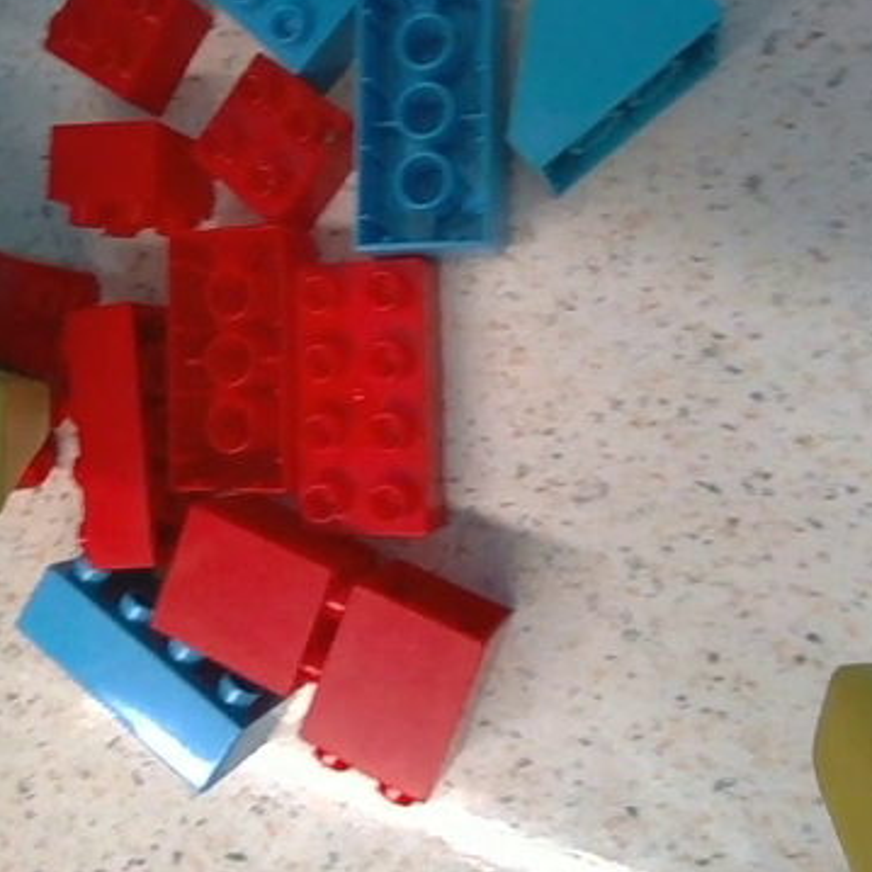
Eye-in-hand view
Question: How do I reposition the tool tip sideways and up or down so it's aimed at the square red plastic brick @ (132, 32)? Round it. Reply in plain English.
Answer: The sideways and vertical offset from the gripper's axis to the square red plastic brick @ (132, 32) is 6 centimeters left and 4 centimeters up.

Question: With depth held fixed, what translation aligns the gripper with the light blue brick @ (428, 32)? Round it. Reply in plain English.
Answer: The in-plane displacement between the gripper axis and the light blue brick @ (428, 32) amounts to 2 centimeters right and 4 centimeters up.

Question: How far forward is the square red plastic brick @ (132, 32), measured from the fingertips along where the gripper points? Round it. Reply in plain English.
Answer: For the fingertips to be even with the square red plastic brick @ (132, 32), the arm must advance 19 centimeters.

Question: Find the depth of the light blue brick @ (428, 32). Round it. Reply in plain English.
Answer: Measured from the camera, the light blue brick @ (428, 32) is 22 centimeters away.

